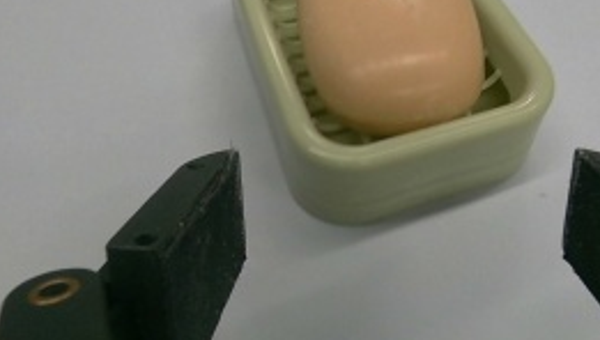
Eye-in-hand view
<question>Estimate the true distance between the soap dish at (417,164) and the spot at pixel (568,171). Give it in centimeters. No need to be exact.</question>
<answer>6 centimeters</answer>
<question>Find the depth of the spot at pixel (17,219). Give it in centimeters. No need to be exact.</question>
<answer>17 centimeters</answer>
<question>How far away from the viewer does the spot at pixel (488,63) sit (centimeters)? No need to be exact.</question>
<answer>16 centimeters</answer>
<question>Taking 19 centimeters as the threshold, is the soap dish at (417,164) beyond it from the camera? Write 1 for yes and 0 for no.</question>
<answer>0</answer>
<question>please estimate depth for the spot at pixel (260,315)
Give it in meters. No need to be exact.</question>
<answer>0.15 meters</answer>
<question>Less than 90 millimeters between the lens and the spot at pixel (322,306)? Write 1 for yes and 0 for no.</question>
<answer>0</answer>
